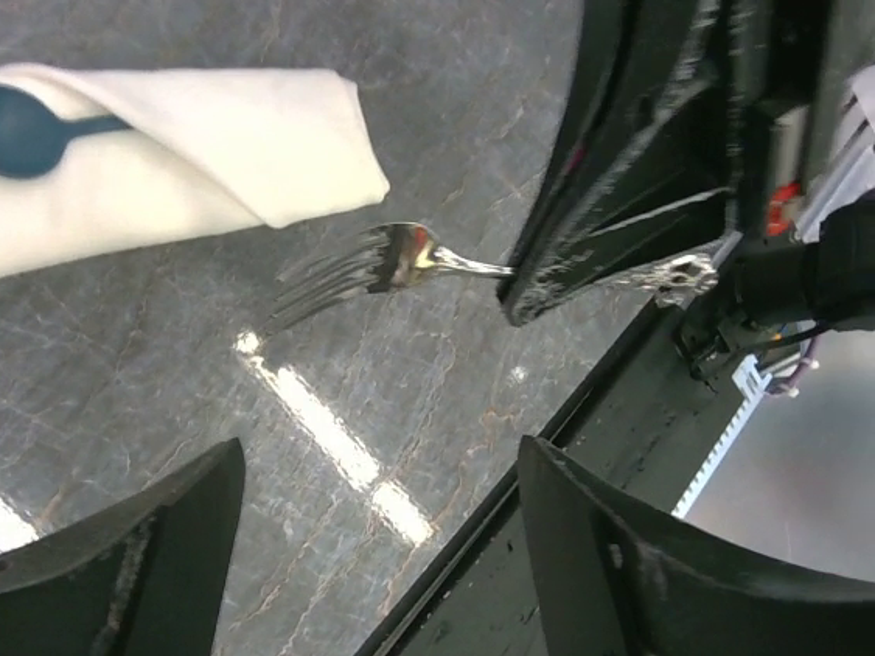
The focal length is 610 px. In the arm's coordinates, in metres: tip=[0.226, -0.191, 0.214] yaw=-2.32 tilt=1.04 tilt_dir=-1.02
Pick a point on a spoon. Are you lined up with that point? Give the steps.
Spoon: pixel (2, 128)
Spot straight below the gripper: (227, 444)
Offset right in the picture ≈ -0.110 m
Offset up in the picture ≈ 0.138 m
Picture right, in the arm's axes = (cos(yaw), sin(yaw)) = (cos(-2.32), sin(-2.32)) = (-0.681, -0.732)
Picture up, in the arm's axes = (-sin(yaw), cos(yaw)) = (0.732, -0.681)
Move = offset right × picture right + offset up × picture up = -0.110 × (-0.681, -0.732) + 0.138 × (0.732, -0.681) = (0.176, -0.013) m
New position = tip + move = (0.226, -0.191) + (0.176, -0.013) = (0.402, -0.204) m
Length of the move = √(0.176² + (-0.013)²) = 0.176 m
Lined up (within 0.02 m)? 0.176 ≥ 0.02, so no
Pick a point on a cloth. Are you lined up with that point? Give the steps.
Cloth: pixel (230, 148)
Spot straight below the gripper: (227, 444)
Offset right in the picture ≈ -0.010 m
Offset up in the picture ≈ 0.150 m
Picture right, in the arm's axes = (cos(yaw), sin(yaw)) = (cos(-2.32), sin(-2.32)) = (-0.681, -0.732)
Picture up, in the arm's axes = (-sin(yaw), cos(yaw)) = (0.732, -0.681)
Move = offset right × picture right + offset up × picture up = -0.010 × (-0.681, -0.732) + 0.150 × (0.732, -0.681) = (0.117, -0.095) m
New position = tip + move = (0.226, -0.191) + (0.117, -0.095) = (0.343, -0.286) m
Length of the move = √(0.117² + (-0.095)²) = 0.151 m
Lined up (within 0.02 m)? 0.151 ≥ 0.02, so no
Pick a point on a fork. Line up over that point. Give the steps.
Fork: pixel (393, 257)
Spot straight below the gripper: (227, 444)
Offset right in the picture ≈ 0.018 m
Offset up in the picture ≈ 0.059 m
Picture right, in the arm's axes = (cos(yaw), sin(yaw)) = (cos(-2.32), sin(-2.32)) = (-0.681, -0.732)
Picture up, in the arm's axes = (-sin(yaw), cos(yaw)) = (0.732, -0.681)
Move = offset right × picture right + offset up × picture up = 0.018 × (-0.681, -0.732) + 0.059 × (0.732, -0.681) = (0.031, -0.053) m
New position = tip + move = (0.226, -0.191) + (0.031, -0.053) = (0.257, -0.244) m
Length of the move = √(0.031² + (-0.053)²) = 0.061 m
Lined up before moving (within 0.02 m)? 0.061 ≥ 0.02, so no
